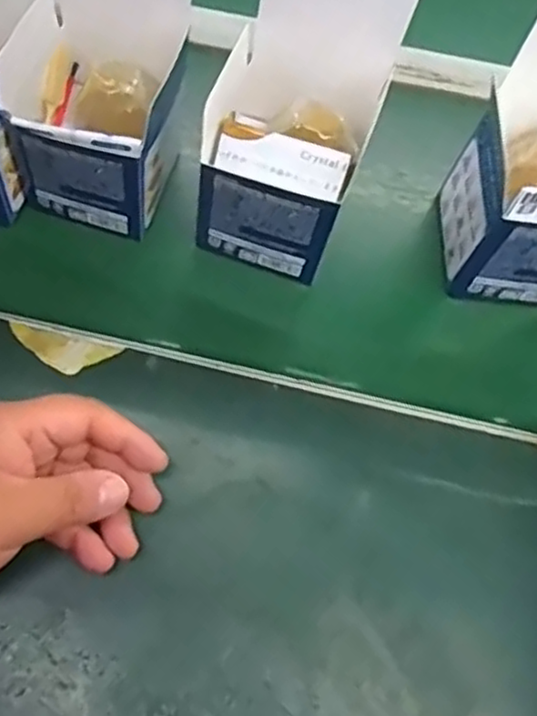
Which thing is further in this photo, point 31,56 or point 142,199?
point 142,199

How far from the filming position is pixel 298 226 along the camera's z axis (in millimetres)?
417

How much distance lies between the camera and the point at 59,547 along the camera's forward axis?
37.6cm

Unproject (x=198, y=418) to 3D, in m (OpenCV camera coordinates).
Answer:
(-0.042, 0.033, 0.428)

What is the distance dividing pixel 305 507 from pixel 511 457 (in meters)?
0.12

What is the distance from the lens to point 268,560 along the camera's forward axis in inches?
15.94

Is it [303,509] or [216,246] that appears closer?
[303,509]

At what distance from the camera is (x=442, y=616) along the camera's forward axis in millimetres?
402

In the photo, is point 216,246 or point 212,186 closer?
point 212,186

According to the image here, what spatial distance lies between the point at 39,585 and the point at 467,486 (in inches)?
9.29

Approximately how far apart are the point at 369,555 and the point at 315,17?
11.35 inches

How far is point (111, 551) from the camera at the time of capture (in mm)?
377

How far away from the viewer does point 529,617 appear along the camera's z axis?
0.41m

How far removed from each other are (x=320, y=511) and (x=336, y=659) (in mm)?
70

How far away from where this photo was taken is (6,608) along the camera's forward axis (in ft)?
1.21

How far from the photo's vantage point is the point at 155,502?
0.39 m

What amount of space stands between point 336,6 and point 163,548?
303mm

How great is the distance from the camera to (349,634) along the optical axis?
0.39 metres

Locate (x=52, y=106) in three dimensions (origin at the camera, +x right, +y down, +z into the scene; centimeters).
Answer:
(-13.6, -15.9, 42.8)

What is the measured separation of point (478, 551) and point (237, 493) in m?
0.13

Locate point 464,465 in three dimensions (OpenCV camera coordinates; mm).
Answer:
(108, 57, 433)
